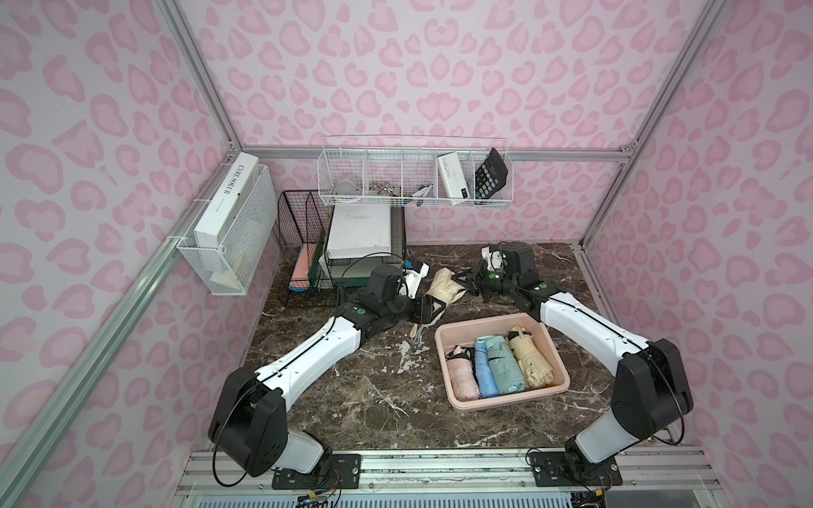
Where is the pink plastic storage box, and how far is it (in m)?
(493, 360), 0.824 m
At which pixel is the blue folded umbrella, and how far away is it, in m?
(488, 388), 0.793 m
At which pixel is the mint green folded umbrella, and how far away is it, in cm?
(507, 376), 76.8 cm
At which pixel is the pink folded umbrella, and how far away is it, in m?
(465, 380), 0.816 m
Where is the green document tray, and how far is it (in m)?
(346, 272), 0.696 m
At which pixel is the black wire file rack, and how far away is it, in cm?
(314, 267), 107.6 cm
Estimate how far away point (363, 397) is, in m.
0.865
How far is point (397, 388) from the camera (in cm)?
88.0
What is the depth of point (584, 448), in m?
0.637
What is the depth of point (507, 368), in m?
0.784
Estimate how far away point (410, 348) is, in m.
0.957
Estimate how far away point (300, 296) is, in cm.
108.7
